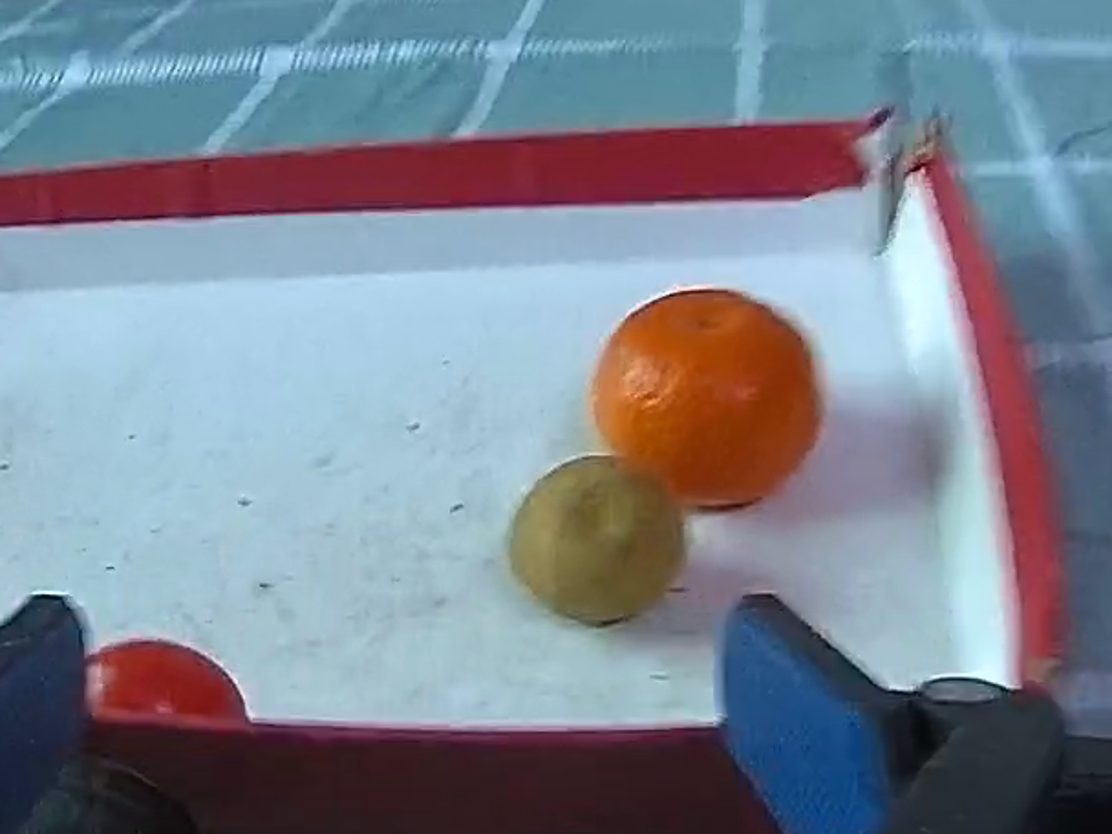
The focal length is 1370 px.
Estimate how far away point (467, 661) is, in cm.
22.8
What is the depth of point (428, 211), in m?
0.34
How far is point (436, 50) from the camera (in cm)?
51.5
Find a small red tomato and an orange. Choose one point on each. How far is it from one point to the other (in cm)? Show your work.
Small red tomato: at (192, 679), depth ≈ 20.1 cm
Orange: at (710, 406), depth ≈ 24.1 cm
Gap across the image ≈ 9.5 cm
Depth gap = 24.1 - 20.1 = 4.0 cm
Total distance = sqrt(gap across the image^2 + depth gap^2) = sqrt(9.5^2 + 4.0^2) = 10.3 cm
